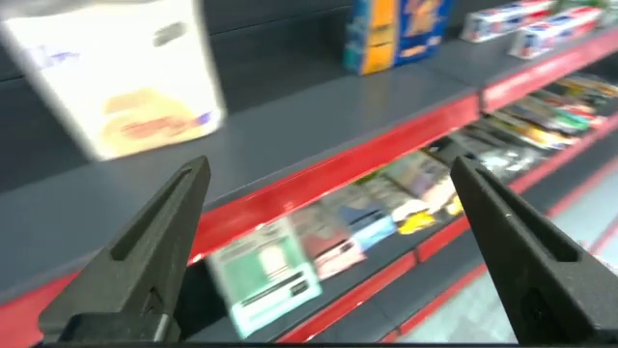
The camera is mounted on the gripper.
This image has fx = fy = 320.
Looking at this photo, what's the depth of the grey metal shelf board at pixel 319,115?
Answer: About 16.2 in.
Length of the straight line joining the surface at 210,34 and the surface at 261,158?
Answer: About 11.6 in.
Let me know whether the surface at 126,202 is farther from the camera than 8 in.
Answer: Yep.
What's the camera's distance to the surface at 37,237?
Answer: About 11.3 in.
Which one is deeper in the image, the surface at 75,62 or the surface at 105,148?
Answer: The surface at 105,148.
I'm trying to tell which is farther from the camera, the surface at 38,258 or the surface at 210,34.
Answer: The surface at 210,34.
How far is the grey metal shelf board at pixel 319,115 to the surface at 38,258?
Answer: About 12.5 in.
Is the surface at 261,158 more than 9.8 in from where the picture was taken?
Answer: Yep.
